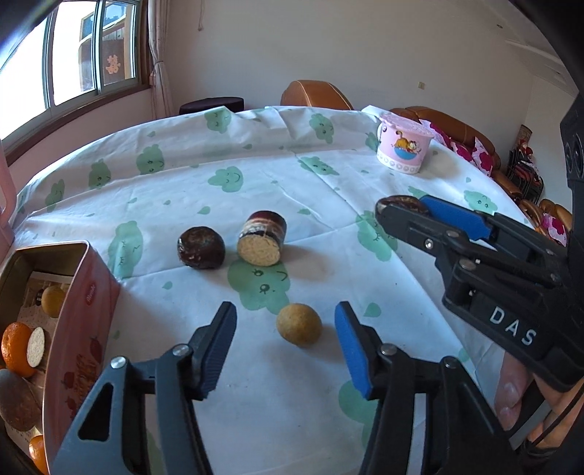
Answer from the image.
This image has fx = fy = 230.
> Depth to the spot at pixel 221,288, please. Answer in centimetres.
15 centimetres
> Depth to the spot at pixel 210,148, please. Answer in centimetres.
29 centimetres
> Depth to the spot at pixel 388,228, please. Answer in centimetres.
12 centimetres
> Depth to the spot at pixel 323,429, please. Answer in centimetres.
9 centimetres
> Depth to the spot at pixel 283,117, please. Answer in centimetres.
33 centimetres
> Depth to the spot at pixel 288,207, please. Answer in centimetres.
22 centimetres
